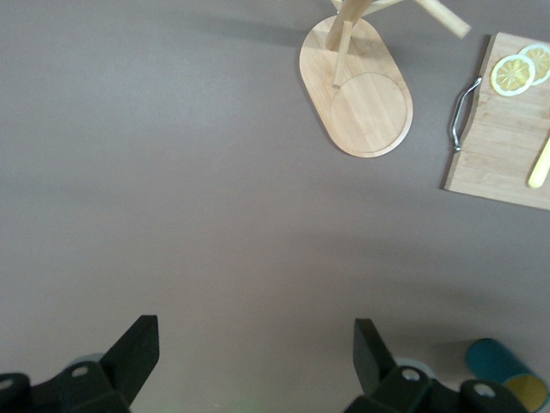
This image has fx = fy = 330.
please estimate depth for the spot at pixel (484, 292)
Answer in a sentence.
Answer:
The depth is 591 millimetres.
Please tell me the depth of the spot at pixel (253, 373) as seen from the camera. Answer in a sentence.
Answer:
The spot at pixel (253, 373) sits about 628 millimetres away.
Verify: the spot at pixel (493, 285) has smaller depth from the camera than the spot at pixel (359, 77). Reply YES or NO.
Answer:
NO
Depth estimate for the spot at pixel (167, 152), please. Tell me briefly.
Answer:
538 millimetres or so.
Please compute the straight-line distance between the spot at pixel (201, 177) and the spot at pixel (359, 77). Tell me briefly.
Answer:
roughly 293 millimetres
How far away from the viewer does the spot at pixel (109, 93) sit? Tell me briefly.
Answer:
Roughly 518 millimetres from the viewpoint.
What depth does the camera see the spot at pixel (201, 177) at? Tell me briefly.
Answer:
Close to 547 millimetres.
